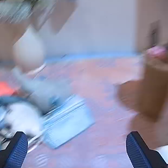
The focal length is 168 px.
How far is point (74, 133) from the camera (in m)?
0.28
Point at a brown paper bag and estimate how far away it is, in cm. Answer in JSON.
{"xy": [152, 85], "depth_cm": 24.4}
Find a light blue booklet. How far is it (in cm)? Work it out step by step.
Position in the image: (68, 123)
Endpoints: (40, 138), (87, 106)
Size in pixels = √((87 − 40)² + (138 − 106)²) = 57 px
Physical size ≈ 10.0 cm
Depth = focal length × physical size ÷ size in pixels = 168 × 10.0 ÷ 57 = 29.5 cm
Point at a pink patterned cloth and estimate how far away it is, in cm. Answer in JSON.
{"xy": [101, 72], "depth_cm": 41.1}
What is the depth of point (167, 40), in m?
0.43
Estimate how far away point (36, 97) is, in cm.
28.2
